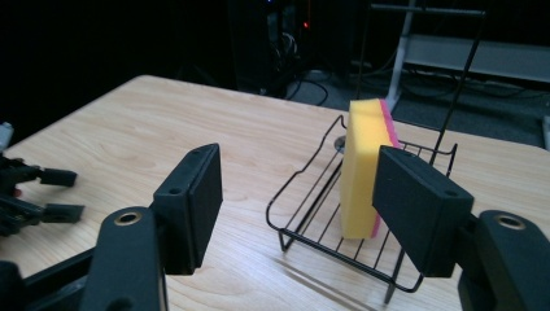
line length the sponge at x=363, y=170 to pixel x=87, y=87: 117cm
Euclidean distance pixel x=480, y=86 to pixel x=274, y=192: 191cm
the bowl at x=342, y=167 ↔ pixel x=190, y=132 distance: not in view
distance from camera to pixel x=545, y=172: 35cm
